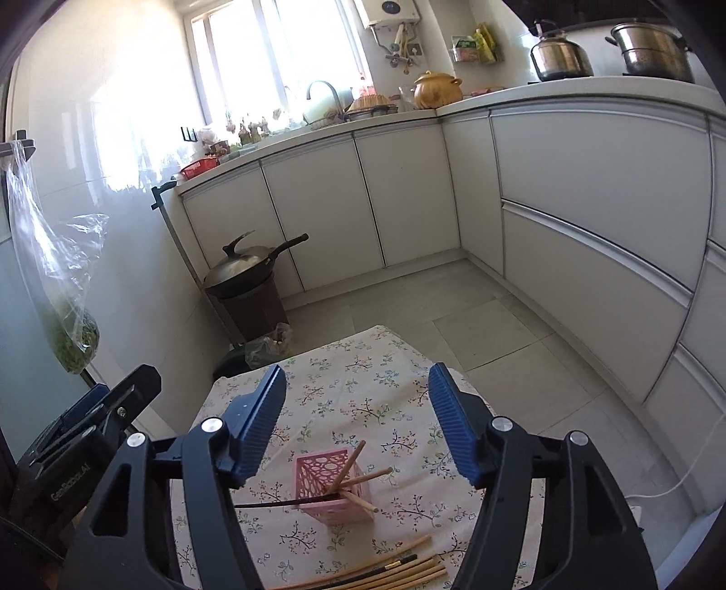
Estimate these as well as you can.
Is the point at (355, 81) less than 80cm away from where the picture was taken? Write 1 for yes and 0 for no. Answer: 0
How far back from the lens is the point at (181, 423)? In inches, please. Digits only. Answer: 26.7
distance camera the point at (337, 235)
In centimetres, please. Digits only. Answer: 122.9
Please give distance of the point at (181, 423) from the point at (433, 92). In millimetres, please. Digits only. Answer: 1546
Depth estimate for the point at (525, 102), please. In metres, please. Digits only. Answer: 0.514
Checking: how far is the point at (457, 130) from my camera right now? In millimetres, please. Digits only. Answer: 930
